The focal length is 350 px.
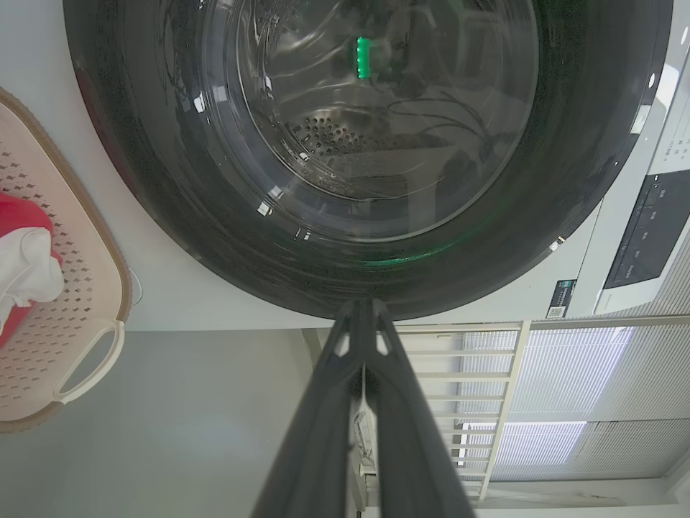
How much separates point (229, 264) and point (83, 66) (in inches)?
8.64

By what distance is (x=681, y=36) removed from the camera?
296mm

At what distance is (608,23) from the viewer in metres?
0.255

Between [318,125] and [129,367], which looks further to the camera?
[129,367]

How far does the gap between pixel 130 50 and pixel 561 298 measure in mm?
548

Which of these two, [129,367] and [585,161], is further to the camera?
[129,367]

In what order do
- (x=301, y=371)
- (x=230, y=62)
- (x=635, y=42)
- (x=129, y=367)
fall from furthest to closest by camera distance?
(x=301, y=371), (x=129, y=367), (x=230, y=62), (x=635, y=42)

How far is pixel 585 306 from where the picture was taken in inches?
18.15

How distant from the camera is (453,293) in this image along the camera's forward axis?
39.3 centimetres

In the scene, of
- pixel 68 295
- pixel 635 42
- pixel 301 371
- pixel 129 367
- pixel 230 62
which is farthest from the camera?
pixel 301 371

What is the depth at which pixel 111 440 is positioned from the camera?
59.6 cm

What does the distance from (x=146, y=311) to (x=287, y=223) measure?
0.952 ft

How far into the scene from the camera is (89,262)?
0.454m

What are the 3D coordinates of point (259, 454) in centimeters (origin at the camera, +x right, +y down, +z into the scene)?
(-28.6, 66.2, 115.6)

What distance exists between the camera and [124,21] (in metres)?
0.288

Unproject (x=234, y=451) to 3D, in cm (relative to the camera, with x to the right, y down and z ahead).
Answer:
(-32.0, 56.4, 100.2)

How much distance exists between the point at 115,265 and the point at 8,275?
0.136 m

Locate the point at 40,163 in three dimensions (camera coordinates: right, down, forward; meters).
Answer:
(-0.327, -0.103, 0.385)

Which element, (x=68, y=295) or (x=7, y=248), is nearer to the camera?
(x=7, y=248)

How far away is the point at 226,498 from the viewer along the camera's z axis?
3.048ft

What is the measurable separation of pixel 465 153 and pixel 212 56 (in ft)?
0.884

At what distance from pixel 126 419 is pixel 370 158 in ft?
2.078

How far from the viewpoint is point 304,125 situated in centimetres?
39.4
